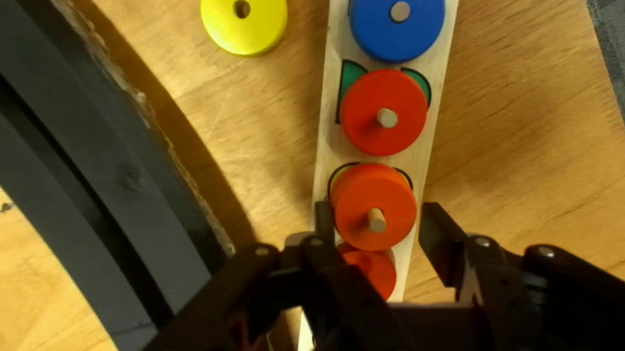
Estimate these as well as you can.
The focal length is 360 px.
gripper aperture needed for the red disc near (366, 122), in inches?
I'd estimate 1.4 inches.
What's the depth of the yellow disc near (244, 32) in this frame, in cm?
Around 15.6 centimetres.
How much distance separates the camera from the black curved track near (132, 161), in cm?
14.1 centimetres, roughly.
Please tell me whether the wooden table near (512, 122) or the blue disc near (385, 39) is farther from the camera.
Looks like the wooden table.
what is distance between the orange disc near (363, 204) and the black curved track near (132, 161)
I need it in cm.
Looks like 9.6 centimetres.
